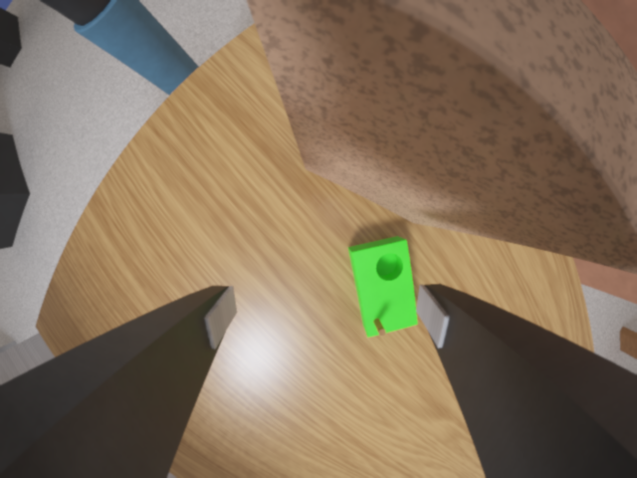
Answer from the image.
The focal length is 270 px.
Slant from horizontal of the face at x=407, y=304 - 0 degrees
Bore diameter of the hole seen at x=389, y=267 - 2.1 centimetres
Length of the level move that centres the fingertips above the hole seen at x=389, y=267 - 5.1 centimetres
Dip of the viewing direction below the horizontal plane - 83 degrees
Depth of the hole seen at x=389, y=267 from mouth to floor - 1.7 centimetres
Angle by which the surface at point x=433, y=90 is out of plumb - 0 degrees
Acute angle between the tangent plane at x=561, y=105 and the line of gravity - 90 degrees
